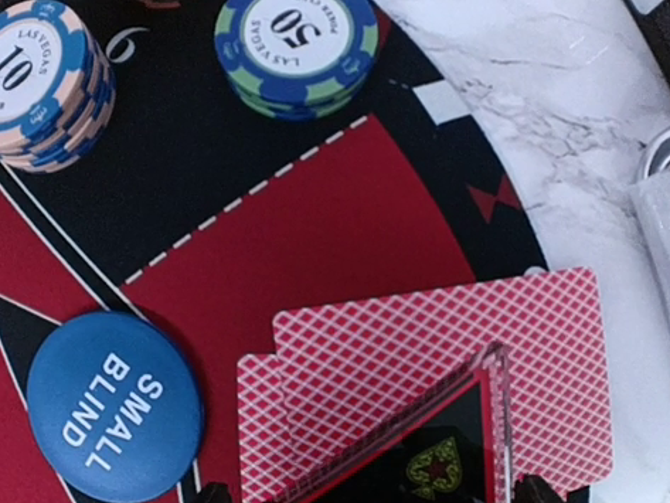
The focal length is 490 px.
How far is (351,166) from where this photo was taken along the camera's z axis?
0.122 m

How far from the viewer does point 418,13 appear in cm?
13.1

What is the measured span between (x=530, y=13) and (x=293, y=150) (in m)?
0.089

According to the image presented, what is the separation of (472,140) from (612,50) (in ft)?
0.223

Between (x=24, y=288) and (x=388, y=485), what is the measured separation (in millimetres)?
103

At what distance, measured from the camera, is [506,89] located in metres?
0.130

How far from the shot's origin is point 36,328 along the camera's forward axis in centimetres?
11.2

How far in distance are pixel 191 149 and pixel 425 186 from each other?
2.38 inches

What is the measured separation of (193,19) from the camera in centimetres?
12.4

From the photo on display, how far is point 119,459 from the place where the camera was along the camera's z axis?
106mm

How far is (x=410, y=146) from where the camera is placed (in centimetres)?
12.4

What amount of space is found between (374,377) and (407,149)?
0.058m

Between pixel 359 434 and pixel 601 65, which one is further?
pixel 601 65

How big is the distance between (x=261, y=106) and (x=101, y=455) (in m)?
0.095

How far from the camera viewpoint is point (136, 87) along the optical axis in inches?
4.74

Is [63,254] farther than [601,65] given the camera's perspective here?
No

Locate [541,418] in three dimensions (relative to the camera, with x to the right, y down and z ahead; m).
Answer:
(0.055, 0.045, 0.118)

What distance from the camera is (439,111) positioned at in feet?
0.412

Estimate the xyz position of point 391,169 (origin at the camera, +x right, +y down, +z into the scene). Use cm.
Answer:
(1.4, -2.1, 12.2)

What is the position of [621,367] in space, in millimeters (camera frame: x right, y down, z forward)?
(83, 34, 123)
